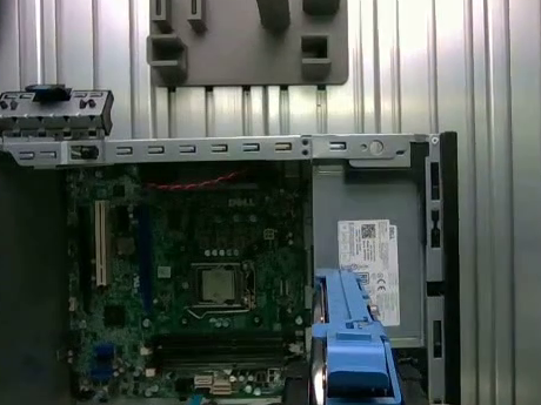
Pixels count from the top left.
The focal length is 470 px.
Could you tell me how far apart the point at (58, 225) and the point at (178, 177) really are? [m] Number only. 0.125
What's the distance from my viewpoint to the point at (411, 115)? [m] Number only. 0.482
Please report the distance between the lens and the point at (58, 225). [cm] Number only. 47.5
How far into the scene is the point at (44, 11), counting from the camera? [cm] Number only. 51.4
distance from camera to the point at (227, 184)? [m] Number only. 0.480
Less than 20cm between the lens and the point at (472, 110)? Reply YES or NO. NO
